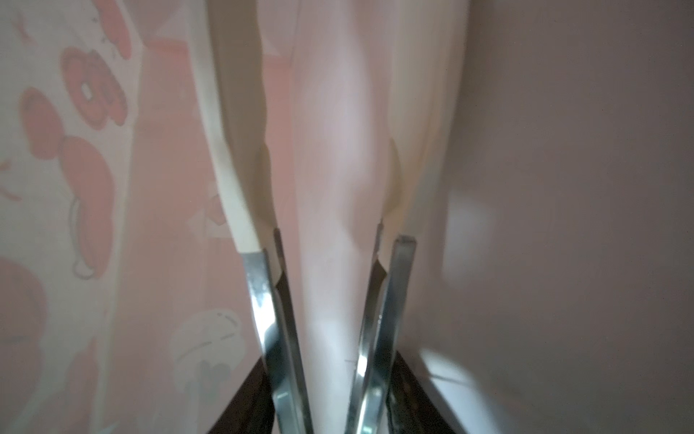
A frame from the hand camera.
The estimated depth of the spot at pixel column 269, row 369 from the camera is 2.8 in.
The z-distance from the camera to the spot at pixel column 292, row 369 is 2.8 in.
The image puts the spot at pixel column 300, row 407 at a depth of 2.9 in.
